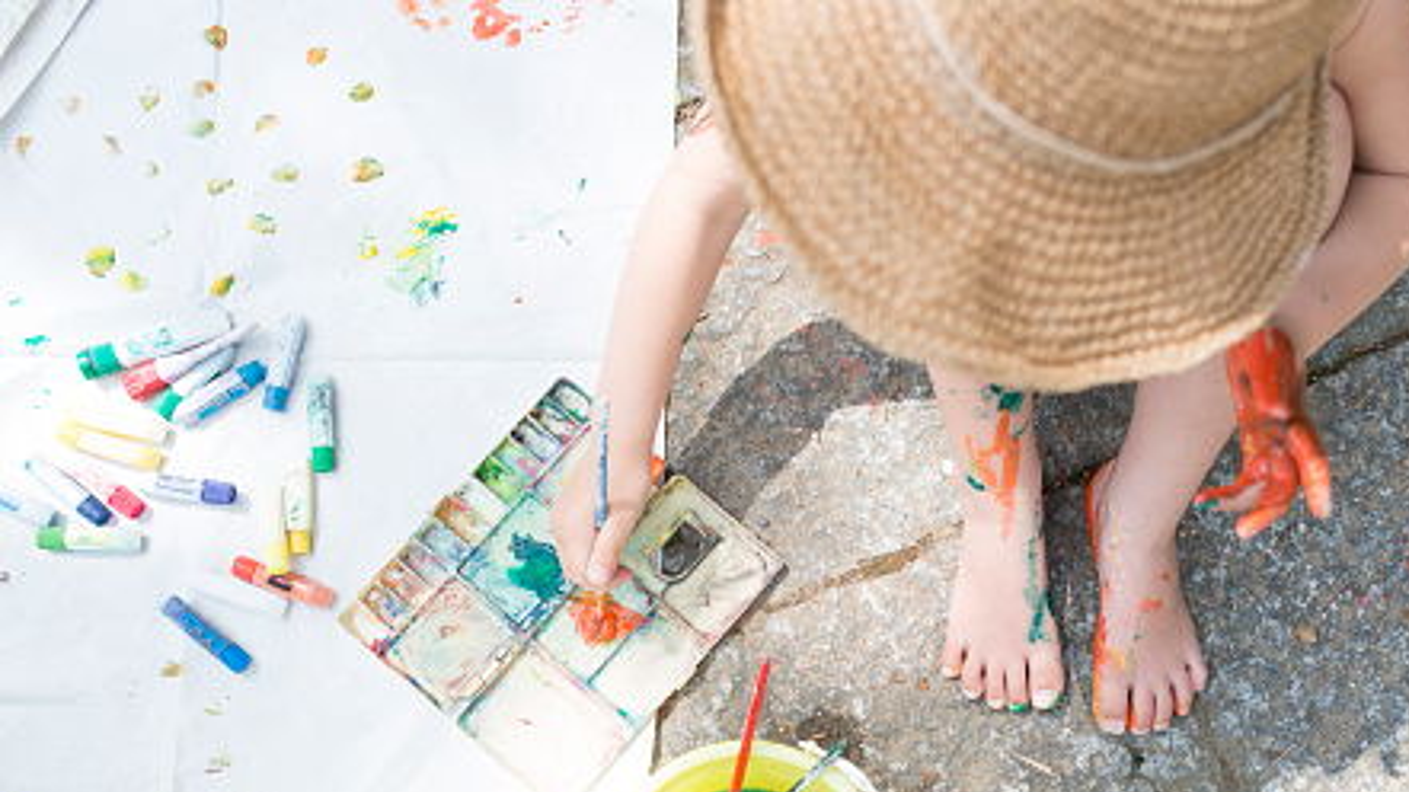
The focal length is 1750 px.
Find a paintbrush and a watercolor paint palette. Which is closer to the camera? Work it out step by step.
Paintbrush: at (742, 764), depth ≈ 92.3 cm
Watercolor paint palette: at (538, 617), depth ≈ 101.9 cm
Compare the depths: 92.3 < 101.9
Closer: paintbrush
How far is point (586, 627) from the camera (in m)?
1.016
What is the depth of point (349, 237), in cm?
106.0
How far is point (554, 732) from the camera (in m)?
1.005
